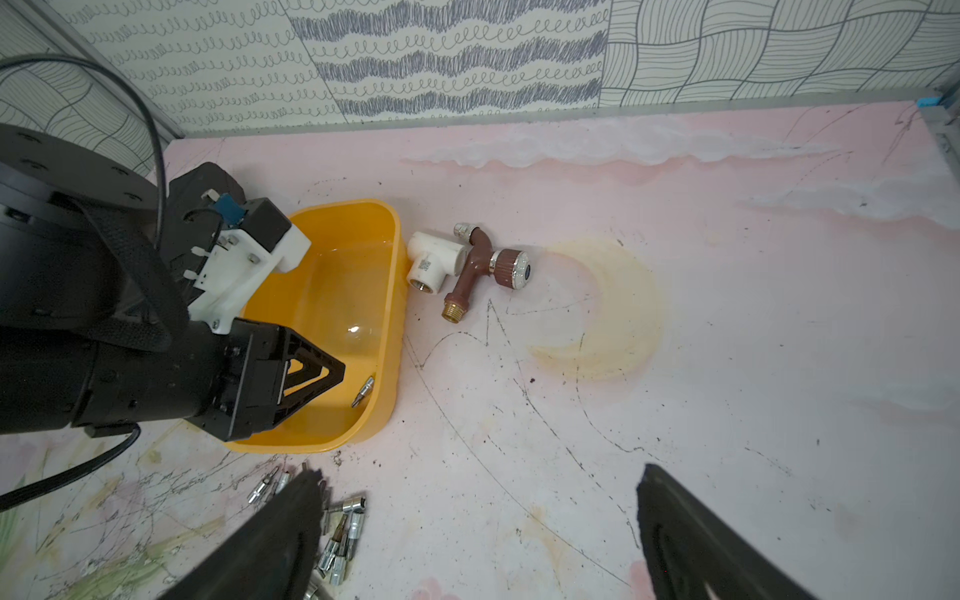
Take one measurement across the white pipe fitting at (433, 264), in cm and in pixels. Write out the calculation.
Actual size ≈ 5.8 cm
Opposite edges: (425, 292), (441, 238)
Size in pixels = √((441 - 425)² + (292 - 238)²) = 56 px
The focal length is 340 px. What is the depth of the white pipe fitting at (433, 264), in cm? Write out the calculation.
Distance from the camera = focal length × actual size / size in pixels = 340 × 5.8 / 56 = 35.2 cm
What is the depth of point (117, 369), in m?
0.168
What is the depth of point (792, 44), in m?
0.383
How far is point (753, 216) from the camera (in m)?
0.353
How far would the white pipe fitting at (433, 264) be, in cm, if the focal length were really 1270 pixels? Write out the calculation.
Distance from the camera = focal length × actual size / size in pixels = 1270 × 5.8 / 56 = 131.5 cm
